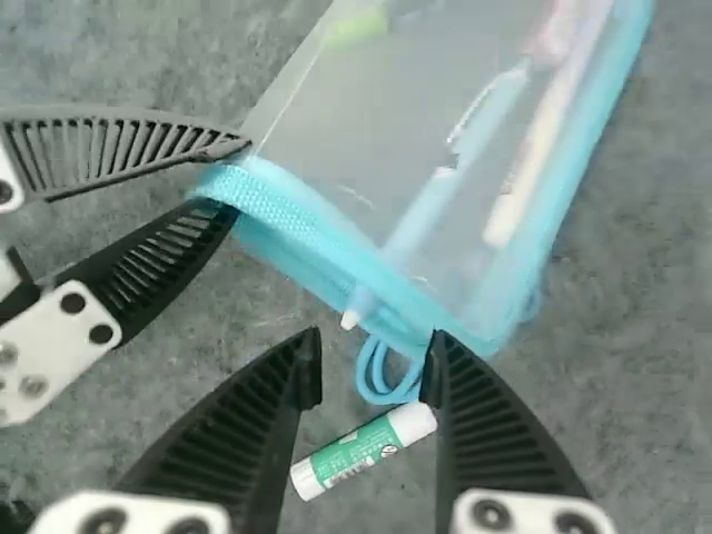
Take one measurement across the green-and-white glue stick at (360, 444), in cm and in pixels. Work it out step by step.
Actual span ≈ 2.0 cm
Endpoints: (352, 430), (372, 465)
Apparent span = √((372 − 352)² + (465 − 430)²) = 40 px
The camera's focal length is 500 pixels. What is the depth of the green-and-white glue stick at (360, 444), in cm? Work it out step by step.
Distance = focal length × actual span / apparent span = 500 × 2.0 / 40 = 25.0 cm
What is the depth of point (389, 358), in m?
0.27
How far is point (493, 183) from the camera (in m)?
0.23
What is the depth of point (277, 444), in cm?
9.7
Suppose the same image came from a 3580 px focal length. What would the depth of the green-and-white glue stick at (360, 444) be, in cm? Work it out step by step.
Distance = focal length × actual span / apparent span = 3580 × 2.0 / 40 = 179.0 cm
